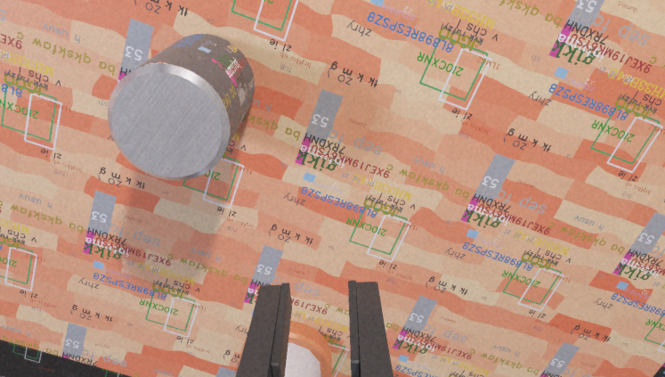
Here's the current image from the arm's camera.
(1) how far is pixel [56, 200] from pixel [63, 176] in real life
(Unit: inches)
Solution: 1.0 inches.
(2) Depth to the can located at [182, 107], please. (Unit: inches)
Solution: 12.9 inches.
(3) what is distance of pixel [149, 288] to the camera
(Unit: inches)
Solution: 20.4 inches.
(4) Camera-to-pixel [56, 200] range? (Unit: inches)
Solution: 18.9 inches.
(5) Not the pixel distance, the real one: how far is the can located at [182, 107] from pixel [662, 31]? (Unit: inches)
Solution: 13.8 inches.
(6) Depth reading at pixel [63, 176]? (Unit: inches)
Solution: 18.5 inches.
